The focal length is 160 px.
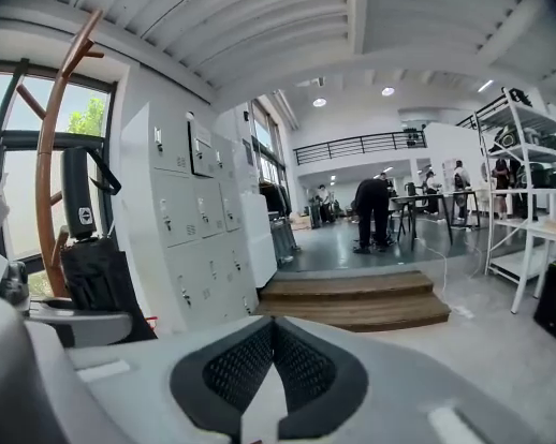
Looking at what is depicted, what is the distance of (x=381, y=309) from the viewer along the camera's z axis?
1.164 meters

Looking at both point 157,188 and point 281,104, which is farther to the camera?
point 281,104

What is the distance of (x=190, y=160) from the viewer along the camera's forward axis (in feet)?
3.339

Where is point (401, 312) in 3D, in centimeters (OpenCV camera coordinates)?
(105.1, 73.9, 104.5)

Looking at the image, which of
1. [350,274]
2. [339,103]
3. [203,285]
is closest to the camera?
[203,285]

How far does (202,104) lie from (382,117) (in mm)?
5356

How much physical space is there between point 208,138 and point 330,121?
5.044 metres

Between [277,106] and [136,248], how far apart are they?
5.890m

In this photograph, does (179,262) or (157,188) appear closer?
(157,188)

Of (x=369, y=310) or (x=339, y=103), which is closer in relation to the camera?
(x=369, y=310)

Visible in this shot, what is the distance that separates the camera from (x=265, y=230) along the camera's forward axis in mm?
1921

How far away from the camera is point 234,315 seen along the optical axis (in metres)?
1.191

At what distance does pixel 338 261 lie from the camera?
80.35 inches

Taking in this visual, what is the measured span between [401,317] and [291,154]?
5238 millimetres

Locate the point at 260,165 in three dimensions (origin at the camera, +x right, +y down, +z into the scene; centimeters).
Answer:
(-44.6, -143.6, 404.3)

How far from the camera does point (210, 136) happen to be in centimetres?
122.8

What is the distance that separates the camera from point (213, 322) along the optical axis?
3.167ft

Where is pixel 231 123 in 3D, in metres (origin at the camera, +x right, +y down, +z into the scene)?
(-0.749, -1.613, 2.418)

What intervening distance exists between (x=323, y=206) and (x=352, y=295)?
3.869 meters

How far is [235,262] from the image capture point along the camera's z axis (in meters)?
1.350

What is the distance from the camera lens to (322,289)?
62.08 inches

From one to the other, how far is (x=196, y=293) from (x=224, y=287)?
282 mm

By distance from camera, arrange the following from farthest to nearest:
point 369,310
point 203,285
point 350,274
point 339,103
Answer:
point 339,103, point 350,274, point 369,310, point 203,285
